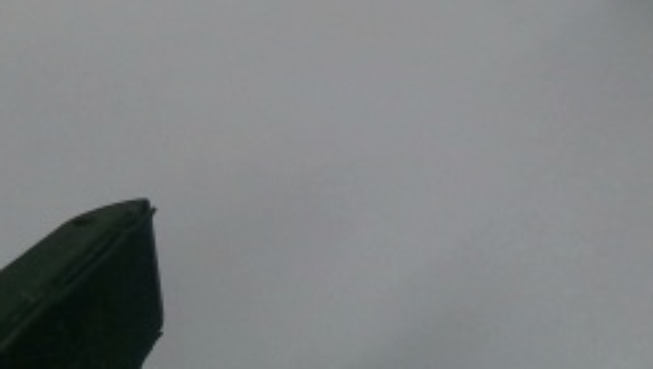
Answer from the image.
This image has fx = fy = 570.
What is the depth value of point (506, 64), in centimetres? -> 26.5
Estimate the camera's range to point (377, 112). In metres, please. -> 0.235
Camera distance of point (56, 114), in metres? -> 0.227
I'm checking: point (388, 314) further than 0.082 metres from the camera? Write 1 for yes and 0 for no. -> 1
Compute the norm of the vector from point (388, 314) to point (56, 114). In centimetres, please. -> 15.0
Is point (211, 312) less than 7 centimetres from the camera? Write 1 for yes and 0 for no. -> 0
